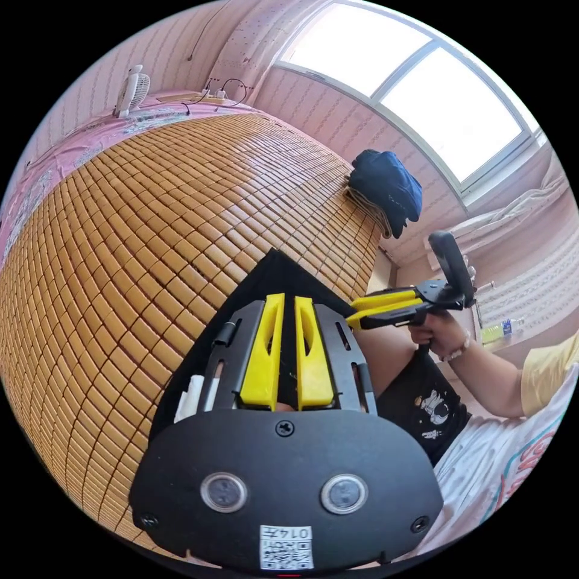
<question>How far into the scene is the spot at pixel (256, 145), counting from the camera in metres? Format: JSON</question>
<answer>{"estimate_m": 0.396}</answer>
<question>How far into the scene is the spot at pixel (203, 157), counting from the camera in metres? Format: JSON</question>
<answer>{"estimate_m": 0.292}</answer>
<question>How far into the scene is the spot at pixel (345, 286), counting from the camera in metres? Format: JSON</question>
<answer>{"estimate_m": 0.315}</answer>
